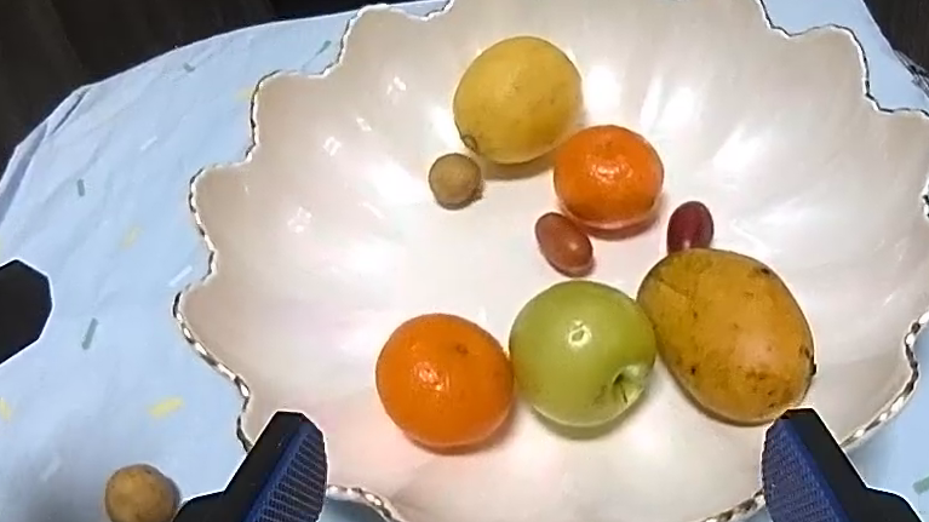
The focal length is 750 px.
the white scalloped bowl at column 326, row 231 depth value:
30.9 cm
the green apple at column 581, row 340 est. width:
4.7 cm
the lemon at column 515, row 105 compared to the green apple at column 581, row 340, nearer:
the green apple
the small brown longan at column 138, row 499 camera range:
22.7 cm
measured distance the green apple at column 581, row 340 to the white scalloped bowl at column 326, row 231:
13.5 cm
